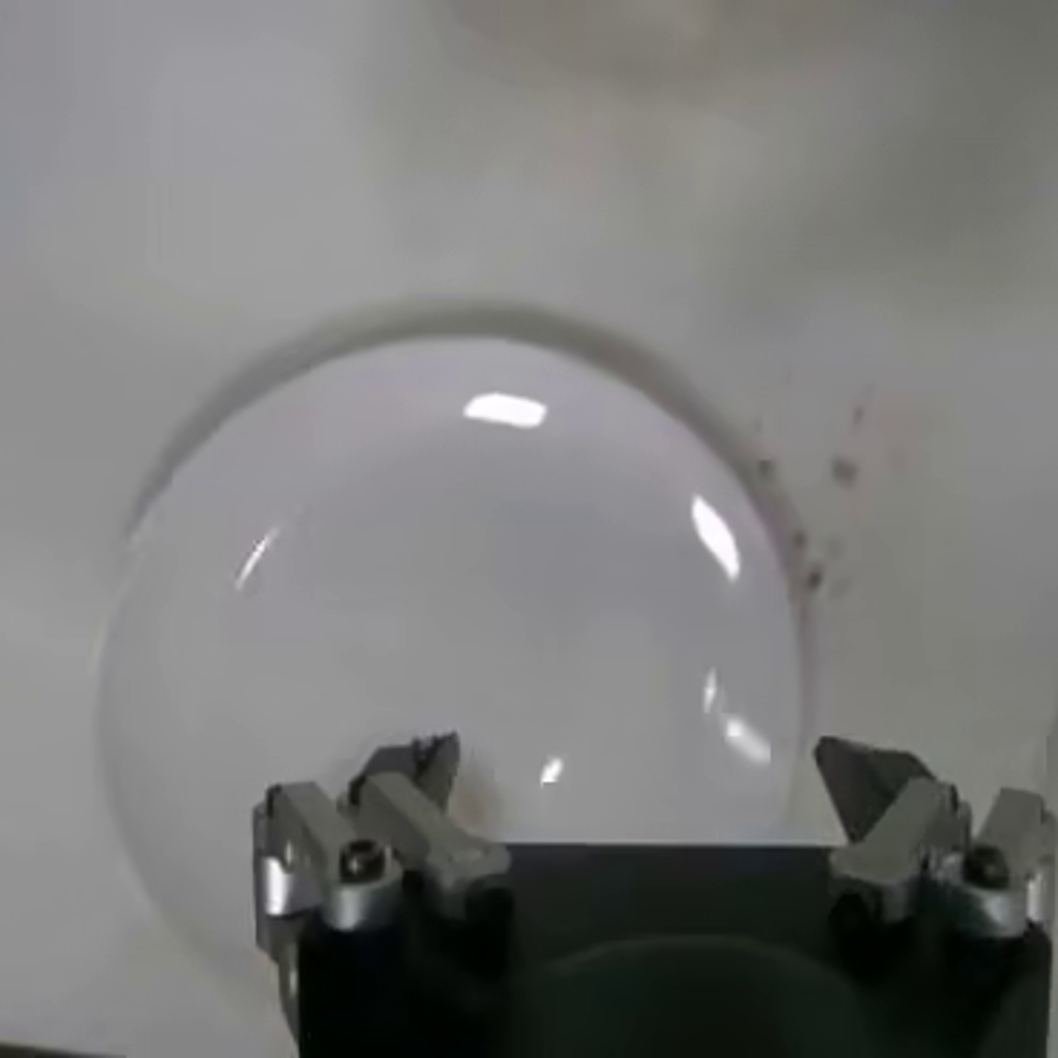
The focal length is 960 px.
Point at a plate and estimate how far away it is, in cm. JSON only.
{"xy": [447, 636], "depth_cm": 45.7}
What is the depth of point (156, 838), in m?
0.432
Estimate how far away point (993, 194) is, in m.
0.515
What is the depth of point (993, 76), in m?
0.515
